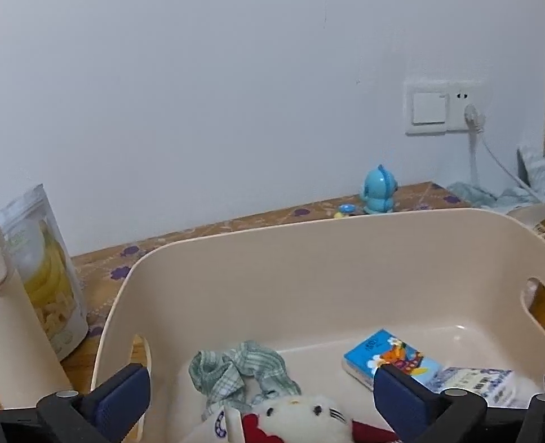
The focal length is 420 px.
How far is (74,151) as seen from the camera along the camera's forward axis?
49.6cm

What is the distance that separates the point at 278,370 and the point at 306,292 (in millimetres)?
66

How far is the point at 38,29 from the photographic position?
42.2cm

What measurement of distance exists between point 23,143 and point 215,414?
0.426 m

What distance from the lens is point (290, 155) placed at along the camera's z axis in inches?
23.56

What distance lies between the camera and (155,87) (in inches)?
19.80

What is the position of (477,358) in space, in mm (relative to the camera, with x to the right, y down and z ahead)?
(176, 112, 314)

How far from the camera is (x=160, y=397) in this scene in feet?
0.860

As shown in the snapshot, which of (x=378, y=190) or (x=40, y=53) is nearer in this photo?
(x=40, y=53)

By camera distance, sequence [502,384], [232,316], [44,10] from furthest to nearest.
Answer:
[44,10] → [232,316] → [502,384]

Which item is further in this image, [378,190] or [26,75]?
[378,190]

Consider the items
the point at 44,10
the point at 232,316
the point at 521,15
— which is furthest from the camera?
the point at 521,15

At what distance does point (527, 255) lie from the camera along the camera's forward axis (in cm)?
27.7

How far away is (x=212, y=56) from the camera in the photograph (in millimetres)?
511

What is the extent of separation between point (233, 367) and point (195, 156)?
0.341 meters

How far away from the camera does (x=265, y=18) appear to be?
0.511 m

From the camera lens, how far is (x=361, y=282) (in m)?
0.329

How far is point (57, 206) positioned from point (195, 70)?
25.5 cm

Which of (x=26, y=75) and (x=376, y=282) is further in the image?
(x=26, y=75)

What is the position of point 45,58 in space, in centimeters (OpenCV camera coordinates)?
(-27.6, -21.0, 43.9)

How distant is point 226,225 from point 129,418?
477mm

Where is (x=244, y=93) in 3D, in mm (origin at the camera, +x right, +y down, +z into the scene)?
(-37, -172, 544)

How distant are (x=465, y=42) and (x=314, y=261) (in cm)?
53.9
